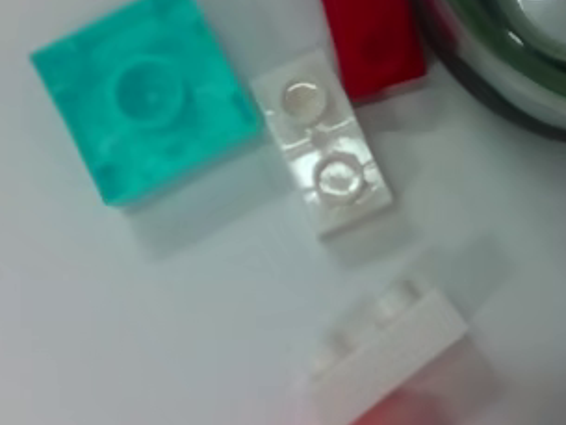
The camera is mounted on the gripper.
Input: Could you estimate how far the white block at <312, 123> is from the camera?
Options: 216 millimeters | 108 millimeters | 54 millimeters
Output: 216 millimeters
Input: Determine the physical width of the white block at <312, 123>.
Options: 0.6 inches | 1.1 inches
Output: 0.6 inches
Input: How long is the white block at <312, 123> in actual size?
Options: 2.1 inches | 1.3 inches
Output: 1.3 inches
